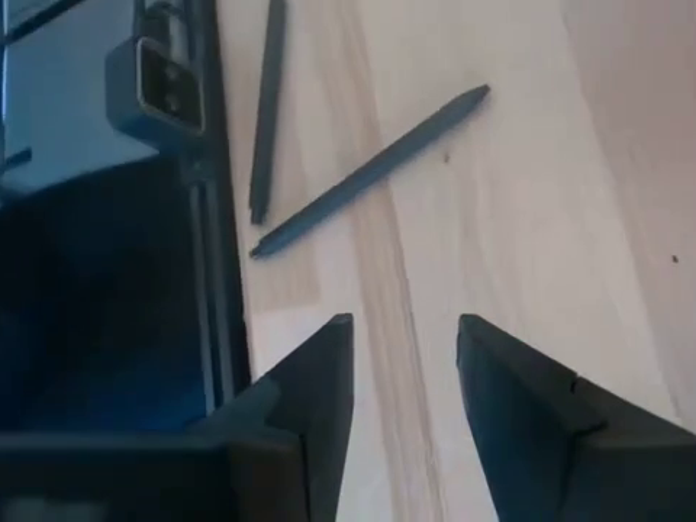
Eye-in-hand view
How would the gripper need to translate, in its own coordinates, for its tips to touch the black pen at column 460, row 108? No need to be exact.
Answer: 35 mm to the right; 46 mm up; 140 mm forward.
